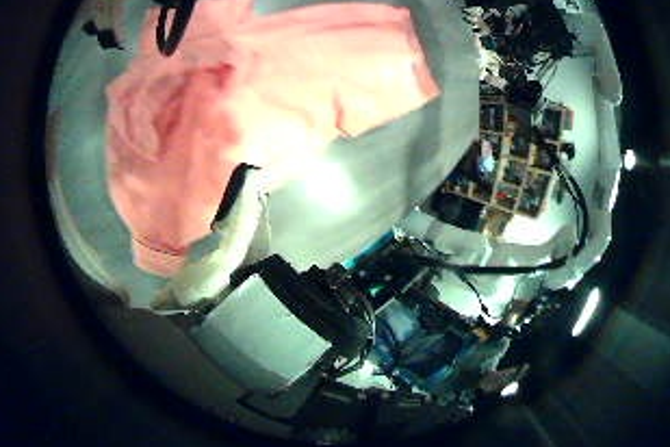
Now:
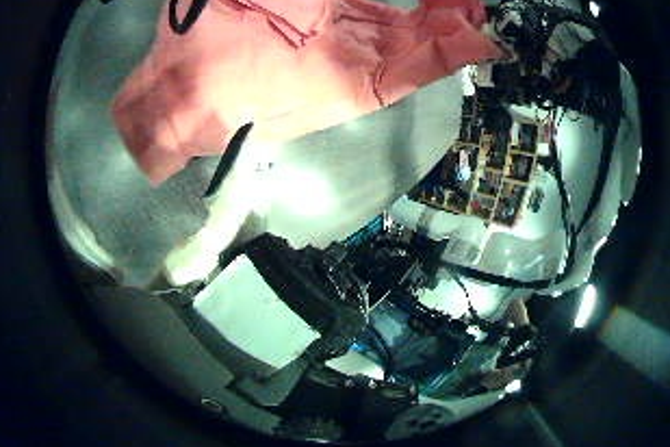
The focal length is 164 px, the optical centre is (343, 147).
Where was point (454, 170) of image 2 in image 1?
[476, 162]
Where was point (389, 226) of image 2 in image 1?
[400, 236]
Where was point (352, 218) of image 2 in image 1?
[355, 244]
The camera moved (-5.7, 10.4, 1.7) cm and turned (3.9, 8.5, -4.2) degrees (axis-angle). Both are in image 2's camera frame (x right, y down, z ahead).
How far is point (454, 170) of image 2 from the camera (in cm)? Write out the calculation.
In image 1: (476, 162)
Lens distortion: too large to triangulate
Depth by eye ≈ 154.0 cm
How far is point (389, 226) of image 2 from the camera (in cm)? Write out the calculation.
In image 1: (400, 236)
Lens distortion: too large to triangulate
Depth by eye ≈ 55.4 cm
